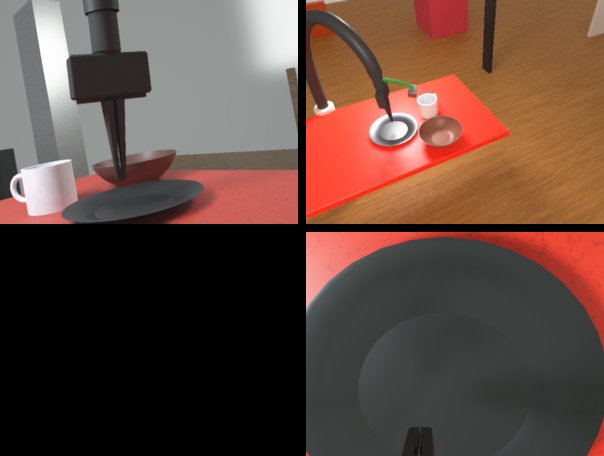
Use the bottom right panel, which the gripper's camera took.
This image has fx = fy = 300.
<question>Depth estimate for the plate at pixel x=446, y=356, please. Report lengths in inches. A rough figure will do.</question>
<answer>Close to 8in.</answer>
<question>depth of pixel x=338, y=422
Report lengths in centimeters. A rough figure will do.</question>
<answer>Somewhere near 21cm.</answer>
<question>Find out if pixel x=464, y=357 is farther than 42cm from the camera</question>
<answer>Nope</answer>
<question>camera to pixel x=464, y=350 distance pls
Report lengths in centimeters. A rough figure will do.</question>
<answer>The depth is 20cm.</answer>
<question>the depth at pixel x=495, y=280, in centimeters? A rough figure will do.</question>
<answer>Depth: 18cm.</answer>
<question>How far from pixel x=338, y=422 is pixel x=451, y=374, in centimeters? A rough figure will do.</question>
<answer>Around 9cm.</answer>
